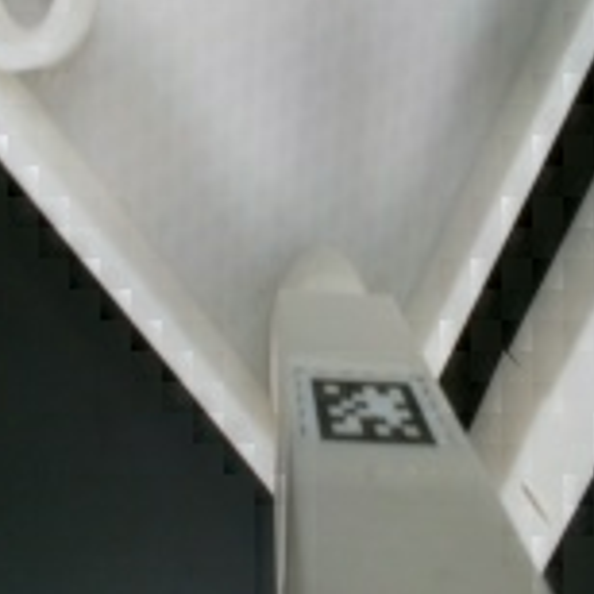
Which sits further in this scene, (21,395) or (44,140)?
(21,395)

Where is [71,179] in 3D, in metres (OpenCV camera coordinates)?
(-0.063, -0.018, 0.175)

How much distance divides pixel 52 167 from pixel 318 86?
0.077 metres

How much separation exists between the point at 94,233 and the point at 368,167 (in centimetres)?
8.3

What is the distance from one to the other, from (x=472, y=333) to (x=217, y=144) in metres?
0.090

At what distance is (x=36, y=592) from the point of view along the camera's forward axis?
20.7cm

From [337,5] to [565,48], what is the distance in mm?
66

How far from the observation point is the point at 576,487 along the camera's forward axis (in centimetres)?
17.9

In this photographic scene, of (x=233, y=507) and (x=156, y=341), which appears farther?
(x=233, y=507)

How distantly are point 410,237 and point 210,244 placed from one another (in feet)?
0.211

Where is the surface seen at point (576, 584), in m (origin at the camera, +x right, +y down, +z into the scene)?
(0.102, 0.059, 0.217)

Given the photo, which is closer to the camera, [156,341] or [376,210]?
[156,341]

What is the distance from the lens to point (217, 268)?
19.4 cm

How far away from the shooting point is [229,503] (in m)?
0.207

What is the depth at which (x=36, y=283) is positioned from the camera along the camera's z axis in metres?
0.194

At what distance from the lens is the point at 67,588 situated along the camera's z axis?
208 mm

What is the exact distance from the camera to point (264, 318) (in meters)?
0.197

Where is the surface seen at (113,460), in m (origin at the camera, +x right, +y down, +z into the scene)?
(-0.060, 0.031, 0.203)

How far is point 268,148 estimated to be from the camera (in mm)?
191

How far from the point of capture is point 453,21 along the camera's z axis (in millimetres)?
190

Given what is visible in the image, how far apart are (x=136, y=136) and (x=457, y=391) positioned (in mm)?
113
